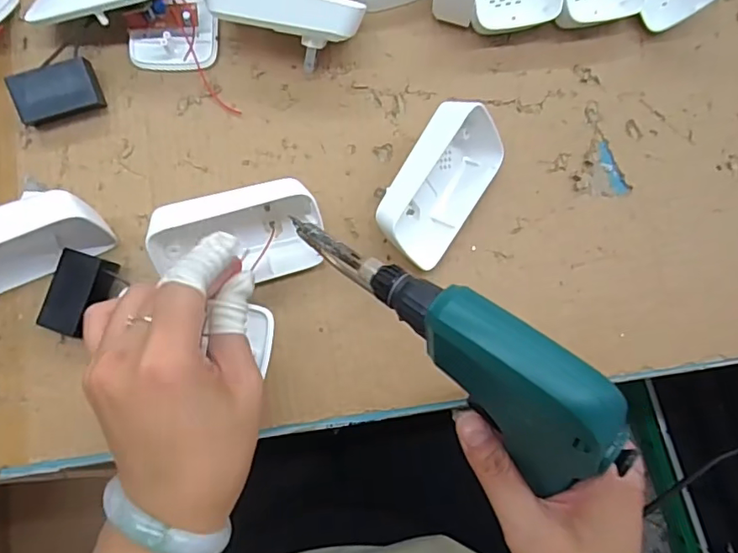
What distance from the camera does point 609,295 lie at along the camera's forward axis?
0.35m

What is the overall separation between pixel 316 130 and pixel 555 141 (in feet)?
0.53

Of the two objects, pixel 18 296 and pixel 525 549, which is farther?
pixel 18 296

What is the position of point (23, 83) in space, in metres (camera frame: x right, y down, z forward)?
(-0.212, -0.118, 0.331)

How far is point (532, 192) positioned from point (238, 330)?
211mm

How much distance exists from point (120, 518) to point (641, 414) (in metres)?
1.01

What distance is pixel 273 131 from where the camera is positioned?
35.8 cm

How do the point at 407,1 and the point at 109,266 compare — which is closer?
the point at 109,266

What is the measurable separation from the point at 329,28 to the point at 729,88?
0.28 m

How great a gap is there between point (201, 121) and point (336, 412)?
209mm

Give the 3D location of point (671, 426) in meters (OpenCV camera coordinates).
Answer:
(0.542, 0.269, 0.967)

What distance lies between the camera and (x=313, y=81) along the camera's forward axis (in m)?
0.36

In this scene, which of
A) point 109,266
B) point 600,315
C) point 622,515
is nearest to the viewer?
point 622,515

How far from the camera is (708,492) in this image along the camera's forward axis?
92.7cm

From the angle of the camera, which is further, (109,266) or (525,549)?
(109,266)

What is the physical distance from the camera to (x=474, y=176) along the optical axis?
1.155 ft

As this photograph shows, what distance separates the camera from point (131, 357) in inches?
8.77

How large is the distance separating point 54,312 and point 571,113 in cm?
35.3

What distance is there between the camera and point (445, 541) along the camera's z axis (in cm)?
37.7

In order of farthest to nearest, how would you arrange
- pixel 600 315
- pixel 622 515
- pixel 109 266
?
pixel 600 315
pixel 109 266
pixel 622 515

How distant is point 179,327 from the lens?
0.23 metres

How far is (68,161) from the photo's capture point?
0.35 meters

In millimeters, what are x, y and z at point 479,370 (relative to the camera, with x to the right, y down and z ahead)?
(47, 40, 230)
